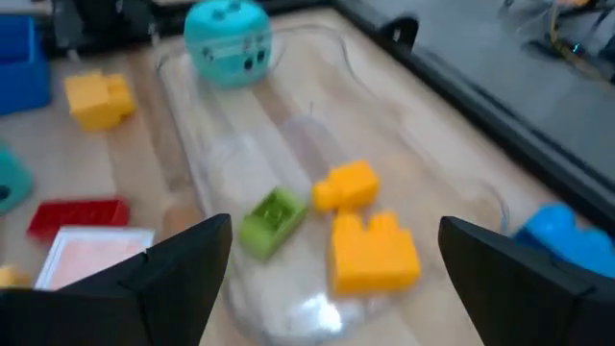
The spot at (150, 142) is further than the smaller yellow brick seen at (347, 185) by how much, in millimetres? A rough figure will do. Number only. 63
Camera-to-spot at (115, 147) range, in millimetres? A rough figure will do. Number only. 334
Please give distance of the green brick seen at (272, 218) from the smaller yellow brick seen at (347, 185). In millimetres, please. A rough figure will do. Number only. 72
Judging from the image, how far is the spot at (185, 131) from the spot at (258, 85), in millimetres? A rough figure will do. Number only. 118
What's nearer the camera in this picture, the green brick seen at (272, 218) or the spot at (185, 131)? green brick seen at (272, 218)
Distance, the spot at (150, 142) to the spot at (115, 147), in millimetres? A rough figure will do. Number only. 35
